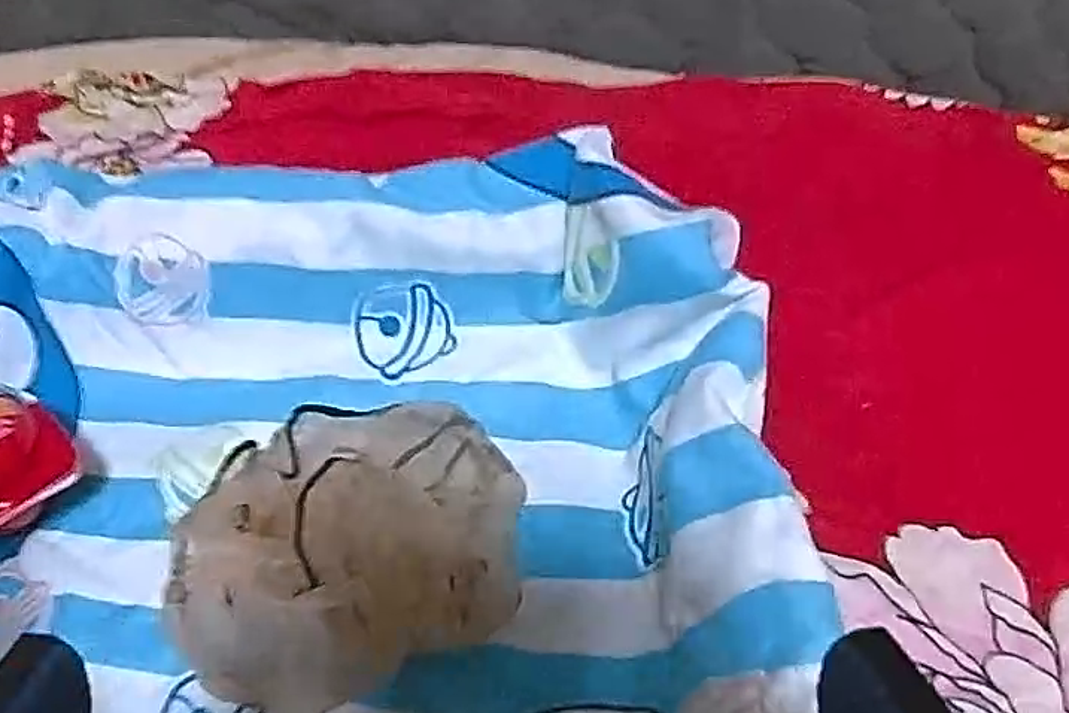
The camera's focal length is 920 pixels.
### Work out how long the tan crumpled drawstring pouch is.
10.7cm.

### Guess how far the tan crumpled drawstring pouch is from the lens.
22.2cm.

